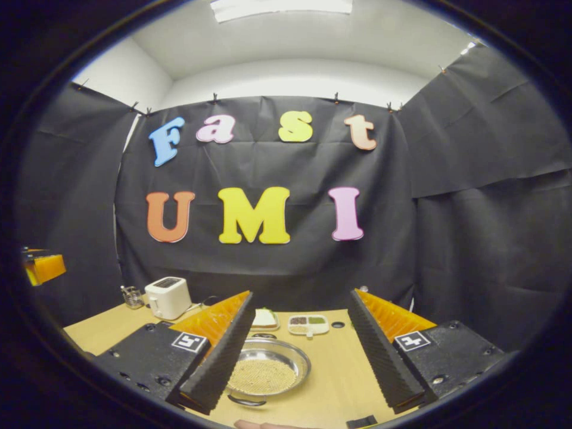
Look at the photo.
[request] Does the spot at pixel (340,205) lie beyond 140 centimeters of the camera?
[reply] No.
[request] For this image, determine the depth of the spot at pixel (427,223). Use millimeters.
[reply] Approximately 839 millimeters.
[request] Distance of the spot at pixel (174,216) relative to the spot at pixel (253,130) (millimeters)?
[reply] Approximately 707 millimeters.
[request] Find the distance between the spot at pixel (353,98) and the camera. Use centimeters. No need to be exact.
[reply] Approximately 111 centimeters.
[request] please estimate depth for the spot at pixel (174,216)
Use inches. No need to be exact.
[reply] Approximately 37 inches.
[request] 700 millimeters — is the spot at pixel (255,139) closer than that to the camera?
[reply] No.
